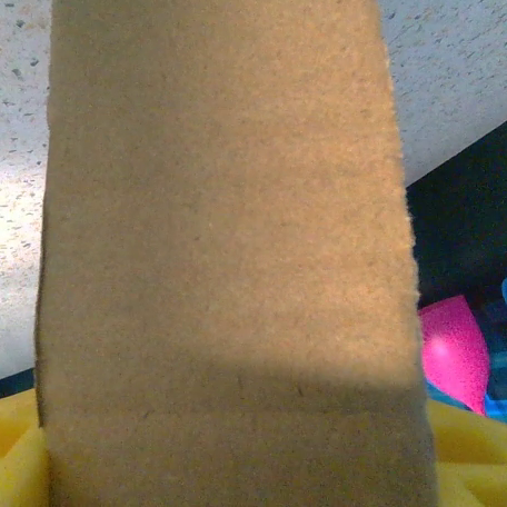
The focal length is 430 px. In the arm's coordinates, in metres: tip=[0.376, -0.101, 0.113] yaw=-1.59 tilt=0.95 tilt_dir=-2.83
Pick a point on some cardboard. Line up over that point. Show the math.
Cardboard: pixel (218, 251)
Where the gripper would land: (68, 24)
Offset right in the picture ≈ 0.009 m
Offset up in the picture ≈ 0.040 m (measured in the arm's xy plane; from this camera angle, the point appears below the landing spot)
Picture right, in the arm's axes = (cos(yaw), sin(yaw)) = (cos(-1.59), sin(-1.59)) = (-0.019, -1.000)
Picture up, in the arm's axes = (-sin(yaw), cos(yaw)) = (1.000, -0.019)
Move = offset right × picture right + offset up × picture up = 0.009 × (-0.019, -1.000) + 0.040 × (1.000, -0.019) = (0.040, -0.010) m
New position = tip + move = (0.376, -0.101) + (0.040, -0.010) = (0.416, -0.111) m
Length of the move = √(0.040² + (-0.010)²) = 0.041 m
Lined up before moving (within 0.02 m)? 0.041 ≥ 0.02, so no
